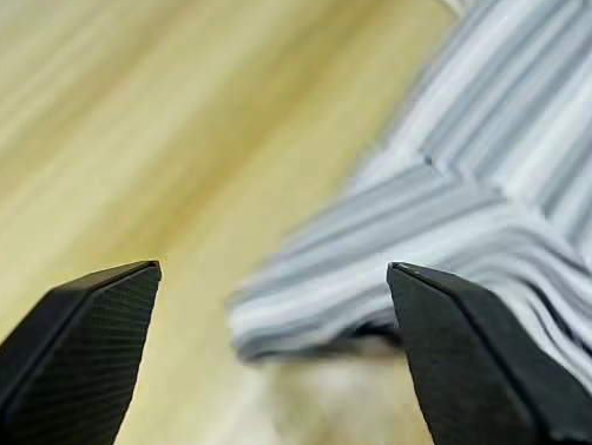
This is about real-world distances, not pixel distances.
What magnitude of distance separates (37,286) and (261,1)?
26.3 cm

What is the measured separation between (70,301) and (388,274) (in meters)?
0.078

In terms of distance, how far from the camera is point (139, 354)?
0.086 m

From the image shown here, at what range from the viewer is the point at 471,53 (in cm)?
19.3

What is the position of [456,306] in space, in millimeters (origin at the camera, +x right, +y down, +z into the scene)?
(30, 16, 66)

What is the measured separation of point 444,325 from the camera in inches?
2.73

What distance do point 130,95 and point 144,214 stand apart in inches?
5.11

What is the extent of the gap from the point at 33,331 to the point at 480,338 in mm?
74

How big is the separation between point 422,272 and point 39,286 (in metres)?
0.210

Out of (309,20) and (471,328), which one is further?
(309,20)

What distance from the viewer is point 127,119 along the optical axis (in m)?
0.264

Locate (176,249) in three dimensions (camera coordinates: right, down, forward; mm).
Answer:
(-62, 14, 182)

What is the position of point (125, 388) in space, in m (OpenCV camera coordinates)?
(-0.038, 0.038, 0.077)

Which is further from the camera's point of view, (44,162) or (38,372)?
(44,162)

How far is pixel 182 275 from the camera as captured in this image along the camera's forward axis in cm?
17.0

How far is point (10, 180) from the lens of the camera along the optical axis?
10.63 inches

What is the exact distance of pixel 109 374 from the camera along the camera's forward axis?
2.74 inches

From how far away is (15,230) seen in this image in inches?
9.11

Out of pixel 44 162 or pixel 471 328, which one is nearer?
pixel 471 328

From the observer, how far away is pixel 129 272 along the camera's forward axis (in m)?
0.084
